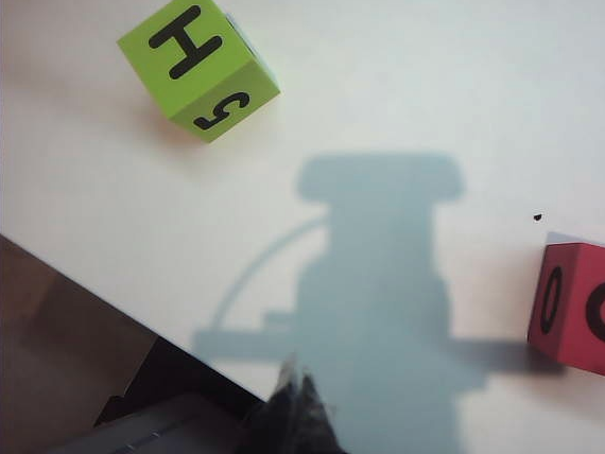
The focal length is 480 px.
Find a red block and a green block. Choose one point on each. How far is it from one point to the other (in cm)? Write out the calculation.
Red block: pixel (604, 310), depth ~ 19.6 cm
Green block: pixel (193, 62), depth ~ 23.3 cm
Difference in the image plane ~ 20.9 cm
Depth difference = 23.3 - 19.6 = 3.7 cm
Straight-line distance = sqrt(difference in the image plane**2 + depth difference**2) = sqrt(20.9**2 + 3.7**2) = 21.2 cm
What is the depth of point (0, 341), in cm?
110.4
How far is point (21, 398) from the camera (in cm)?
108.2
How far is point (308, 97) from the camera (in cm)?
27.5
